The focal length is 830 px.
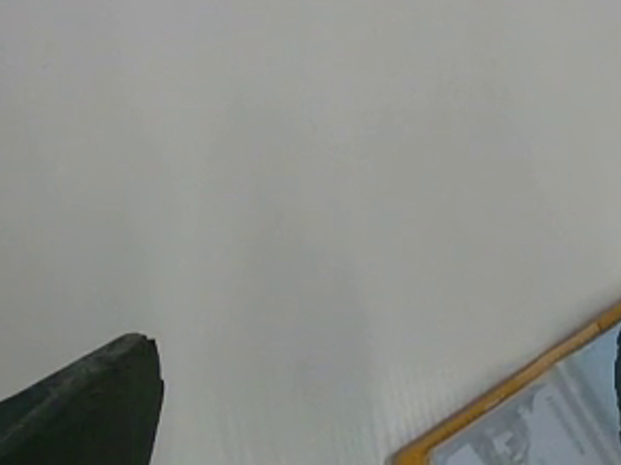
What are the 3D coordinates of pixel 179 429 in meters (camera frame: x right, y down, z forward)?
(-0.042, 0.064, 0.272)

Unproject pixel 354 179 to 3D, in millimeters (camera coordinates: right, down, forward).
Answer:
(17, -20, 312)

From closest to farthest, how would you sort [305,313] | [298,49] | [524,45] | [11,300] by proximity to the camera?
1. [11,300]
2. [305,313]
3. [298,49]
4. [524,45]

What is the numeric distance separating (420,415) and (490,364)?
0.112 feet

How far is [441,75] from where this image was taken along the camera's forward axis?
1.097 feet

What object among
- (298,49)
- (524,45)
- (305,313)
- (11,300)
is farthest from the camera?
(524,45)

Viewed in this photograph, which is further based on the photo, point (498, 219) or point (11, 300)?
point (498, 219)

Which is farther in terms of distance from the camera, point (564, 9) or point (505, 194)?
point (564, 9)

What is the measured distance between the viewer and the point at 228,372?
28.1cm

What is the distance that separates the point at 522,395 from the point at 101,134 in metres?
0.18

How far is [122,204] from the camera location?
288mm

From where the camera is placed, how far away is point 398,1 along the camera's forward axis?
340 millimetres

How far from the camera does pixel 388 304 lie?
0.30 meters

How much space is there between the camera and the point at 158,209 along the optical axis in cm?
29.1

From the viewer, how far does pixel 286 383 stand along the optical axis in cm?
28.4

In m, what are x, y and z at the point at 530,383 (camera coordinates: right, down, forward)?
(0.081, 0.056, 0.300)

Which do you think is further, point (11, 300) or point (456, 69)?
point (456, 69)

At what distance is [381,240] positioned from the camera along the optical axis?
30.8 cm

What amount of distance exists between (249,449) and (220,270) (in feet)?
0.20

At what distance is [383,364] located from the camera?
294 mm

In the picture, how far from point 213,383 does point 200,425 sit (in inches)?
0.56

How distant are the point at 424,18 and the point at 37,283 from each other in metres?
0.18

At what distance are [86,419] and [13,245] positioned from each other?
17.5 centimetres
